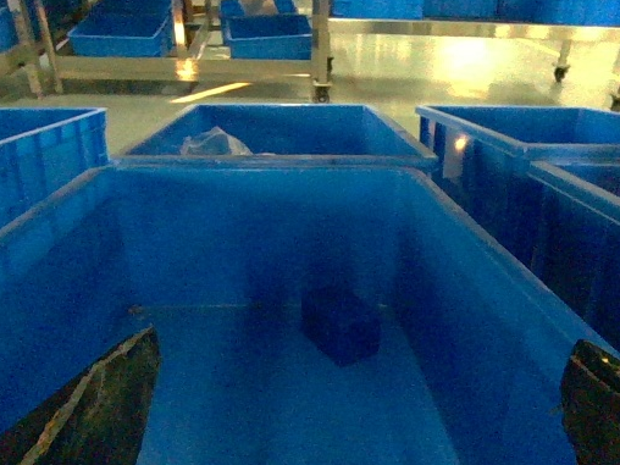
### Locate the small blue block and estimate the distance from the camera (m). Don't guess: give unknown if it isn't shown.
(341, 320), 0.437 metres

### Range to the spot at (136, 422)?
0.092 metres

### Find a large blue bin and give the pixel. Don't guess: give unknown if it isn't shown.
(283, 430)

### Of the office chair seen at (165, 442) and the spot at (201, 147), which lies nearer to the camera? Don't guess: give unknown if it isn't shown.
unknown

